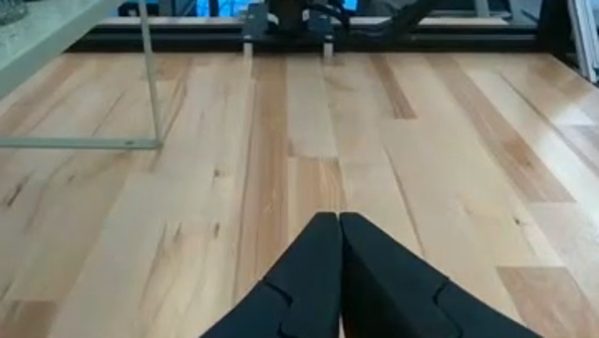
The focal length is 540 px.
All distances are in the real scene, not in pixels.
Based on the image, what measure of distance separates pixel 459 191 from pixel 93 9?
0.295 meters

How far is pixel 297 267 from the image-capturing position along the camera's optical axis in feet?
0.261

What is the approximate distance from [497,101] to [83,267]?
44.9 cm

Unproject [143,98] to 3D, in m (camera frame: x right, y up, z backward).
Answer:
(-0.170, 0.077, -0.579)

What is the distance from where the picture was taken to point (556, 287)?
0.329 m

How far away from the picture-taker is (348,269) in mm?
86

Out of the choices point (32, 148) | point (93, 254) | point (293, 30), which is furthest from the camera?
point (293, 30)

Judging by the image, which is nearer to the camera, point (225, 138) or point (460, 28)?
point (225, 138)

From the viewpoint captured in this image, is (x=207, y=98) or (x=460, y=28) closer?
(x=207, y=98)

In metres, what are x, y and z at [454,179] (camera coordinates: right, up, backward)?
(0.126, -0.008, -0.441)

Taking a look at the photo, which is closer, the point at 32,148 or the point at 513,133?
the point at 32,148

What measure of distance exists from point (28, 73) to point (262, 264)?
179 mm

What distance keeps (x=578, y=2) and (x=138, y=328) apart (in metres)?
0.658

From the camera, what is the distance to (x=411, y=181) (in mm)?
437

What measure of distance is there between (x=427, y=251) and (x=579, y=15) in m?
0.483

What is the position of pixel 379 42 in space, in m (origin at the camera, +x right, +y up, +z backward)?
(0.110, 0.174, -0.732)

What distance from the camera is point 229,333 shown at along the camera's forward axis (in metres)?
0.061

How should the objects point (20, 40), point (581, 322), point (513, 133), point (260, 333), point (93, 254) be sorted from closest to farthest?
1. point (260, 333)
2. point (20, 40)
3. point (581, 322)
4. point (93, 254)
5. point (513, 133)

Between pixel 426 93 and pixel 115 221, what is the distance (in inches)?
14.56

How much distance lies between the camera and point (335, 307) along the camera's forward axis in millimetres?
68

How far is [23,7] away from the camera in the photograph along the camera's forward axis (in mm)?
292

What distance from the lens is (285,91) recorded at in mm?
599

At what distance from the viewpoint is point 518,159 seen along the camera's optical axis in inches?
18.52
